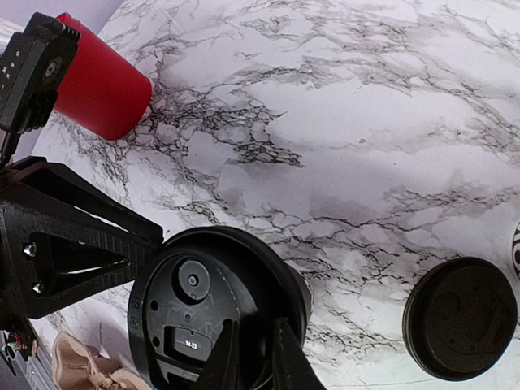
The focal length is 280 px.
Operator: To keep a tool well away from the black lid seen at (x=459, y=321), on which side of the red cup seen at (x=106, y=95) should it wait, left or right in the image?
Robot: left
Operator: Seen from behind a backlit sign showing this photo, does the red cup seen at (x=106, y=95) appear to the right or left of the black lid seen at (x=459, y=321)?
Robot: right
Operator: If pixels are streamed from the bottom row upward, does the black lid seen at (x=459, y=321) arrive after the red cup seen at (x=106, y=95)?
Robot: no
